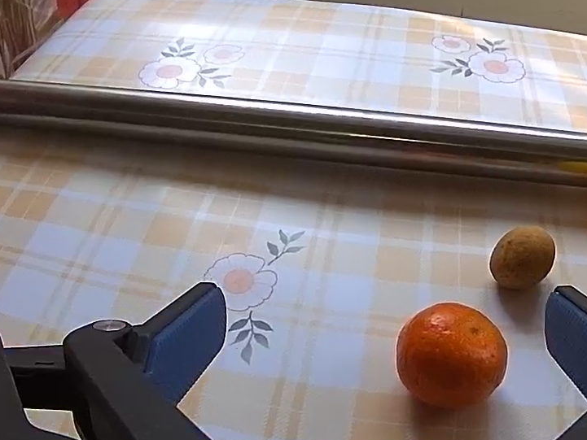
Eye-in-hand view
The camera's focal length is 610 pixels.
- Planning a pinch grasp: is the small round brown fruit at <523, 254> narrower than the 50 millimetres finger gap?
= yes
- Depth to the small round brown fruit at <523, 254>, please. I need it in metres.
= 0.247
